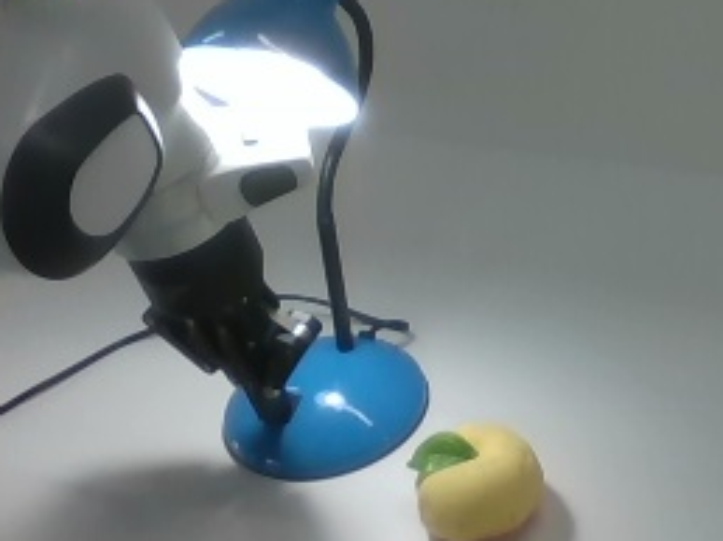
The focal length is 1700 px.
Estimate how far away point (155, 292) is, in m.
0.999
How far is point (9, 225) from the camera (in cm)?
82.9
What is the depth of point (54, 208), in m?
0.834
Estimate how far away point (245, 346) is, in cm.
105.0
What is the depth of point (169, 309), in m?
1.005
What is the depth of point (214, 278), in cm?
99.2
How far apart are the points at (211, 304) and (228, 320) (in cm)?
3.6
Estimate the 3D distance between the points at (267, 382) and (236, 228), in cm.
12.1
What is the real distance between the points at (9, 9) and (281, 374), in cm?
29.9
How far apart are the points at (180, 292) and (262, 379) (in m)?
0.105
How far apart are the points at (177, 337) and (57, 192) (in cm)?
26.2
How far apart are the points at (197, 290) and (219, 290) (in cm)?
1.3
